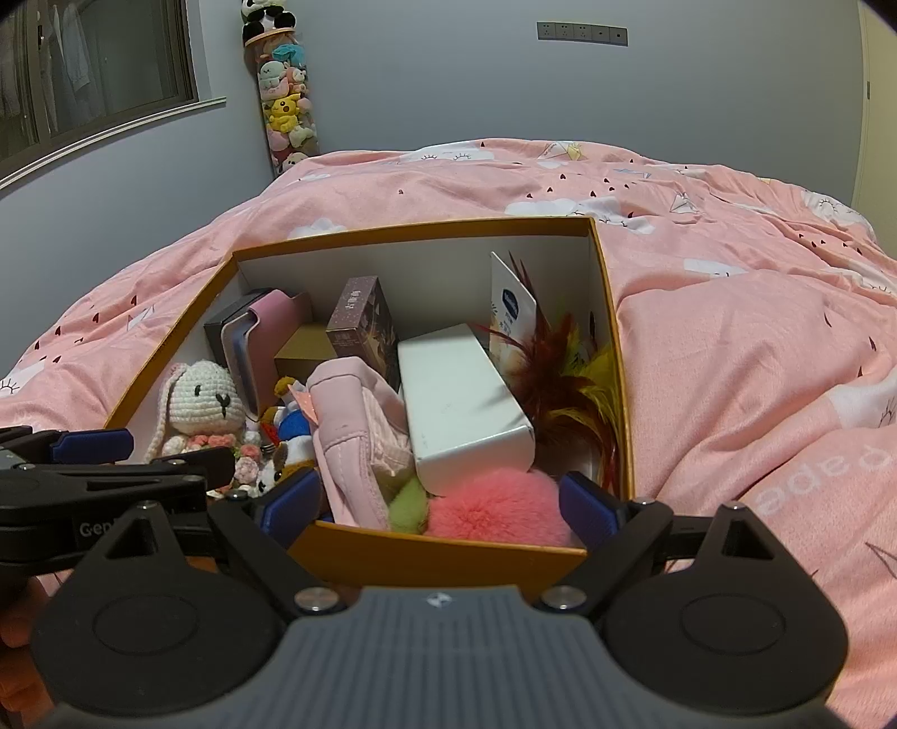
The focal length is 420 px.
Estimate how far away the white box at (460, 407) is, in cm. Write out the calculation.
Actual size ≈ 5.9 cm
Endpoints: (409, 422), (511, 393)
Size in pixels = sqrt((511 - 409)^2 + (422 - 393)^2) = 106 px
Distance from the camera = focal length * actual size / size in pixels = 420 * 5.9 / 106 = 23.4 cm
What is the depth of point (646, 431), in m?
0.238
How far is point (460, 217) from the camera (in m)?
0.550
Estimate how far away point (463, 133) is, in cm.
185.1
